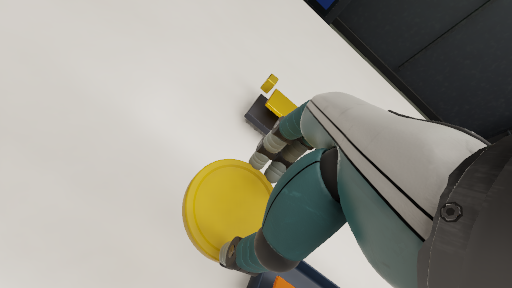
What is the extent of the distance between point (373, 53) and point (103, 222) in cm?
422.4

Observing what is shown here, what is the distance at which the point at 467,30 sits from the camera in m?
3.22

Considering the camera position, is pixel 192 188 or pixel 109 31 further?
pixel 109 31

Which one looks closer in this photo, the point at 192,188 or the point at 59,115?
the point at 192,188

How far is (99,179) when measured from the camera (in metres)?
0.29

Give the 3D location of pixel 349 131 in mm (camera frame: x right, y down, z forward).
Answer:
(32, -4, 86)

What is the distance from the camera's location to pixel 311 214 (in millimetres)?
88

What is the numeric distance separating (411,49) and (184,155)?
4.22m

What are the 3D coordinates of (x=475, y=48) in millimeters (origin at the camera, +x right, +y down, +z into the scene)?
(2919, -1270, 3304)

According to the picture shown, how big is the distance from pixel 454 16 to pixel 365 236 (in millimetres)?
4325

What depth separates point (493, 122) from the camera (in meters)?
3.79

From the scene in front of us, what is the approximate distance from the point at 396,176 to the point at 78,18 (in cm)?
47.7

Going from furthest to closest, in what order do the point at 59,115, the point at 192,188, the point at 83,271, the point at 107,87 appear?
the point at 107,87 → the point at 59,115 → the point at 83,271 → the point at 192,188

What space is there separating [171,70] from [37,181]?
248mm

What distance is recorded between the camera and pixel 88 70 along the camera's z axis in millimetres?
343

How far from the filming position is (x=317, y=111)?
117 millimetres

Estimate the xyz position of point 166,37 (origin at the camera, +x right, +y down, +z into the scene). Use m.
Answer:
(-0.164, -0.195, 0.454)

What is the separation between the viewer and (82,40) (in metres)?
0.36

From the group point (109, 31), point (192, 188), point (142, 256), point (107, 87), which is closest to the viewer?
point (192, 188)

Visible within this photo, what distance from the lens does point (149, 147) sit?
337mm

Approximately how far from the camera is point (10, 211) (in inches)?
9.20

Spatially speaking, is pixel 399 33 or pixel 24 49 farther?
pixel 399 33

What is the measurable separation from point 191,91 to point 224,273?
28.5 cm
